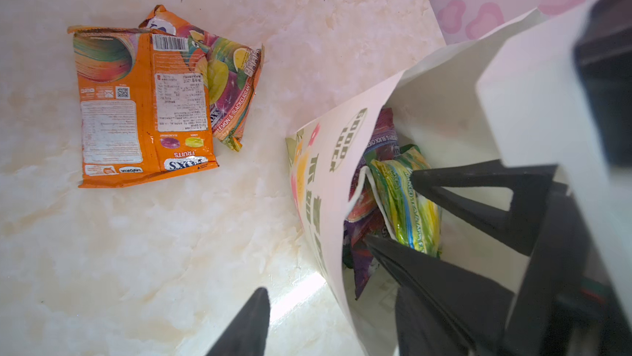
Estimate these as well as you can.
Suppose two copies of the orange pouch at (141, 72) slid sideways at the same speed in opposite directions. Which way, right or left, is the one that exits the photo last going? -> right
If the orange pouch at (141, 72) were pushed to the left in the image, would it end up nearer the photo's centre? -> no
